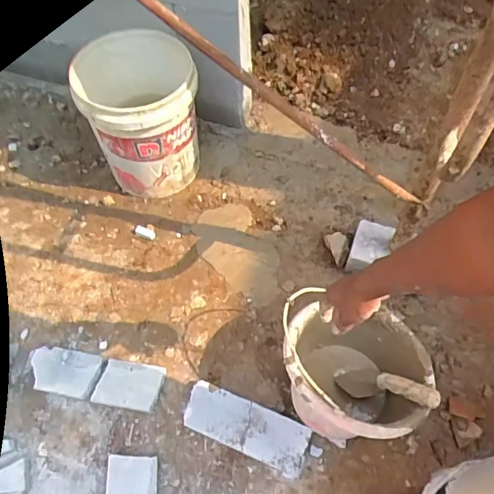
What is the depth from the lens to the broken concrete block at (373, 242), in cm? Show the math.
Opposite edges: (366, 219), (351, 271)
Actual span across the view ≈ 13.9 cm
Apparent span = sqrt((366 - 351)^2 + (271 - 219)^2) = 54 px
Focal length ≈ 460 px
Distance = focal length * actual span / apparent span = 460 * 13.9 / 54 = 118.4 cm
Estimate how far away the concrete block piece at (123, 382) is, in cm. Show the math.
Opposite edges: (99, 380), (160, 390)
Actual span across the view ≈ 14.2 cm
Apparent span = sqrt((160 - 99)^2 + (390 - 380)^2) = 62 px
Distance = focal length * actual span / apparent span = 460 * 14.2 / 62 = 105.4 cm
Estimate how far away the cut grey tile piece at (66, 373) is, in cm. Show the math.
Opposite edges: (30, 357), (100, 372)
Actual span across the view ≈ 16.9 cm
Apparent span = sqrt((100 - 30)^2 + (372 - 357)^2) = 72 px
Distance = focal length * actual span / apparent span = 460 * 16.9 / 72 = 108.0 cm
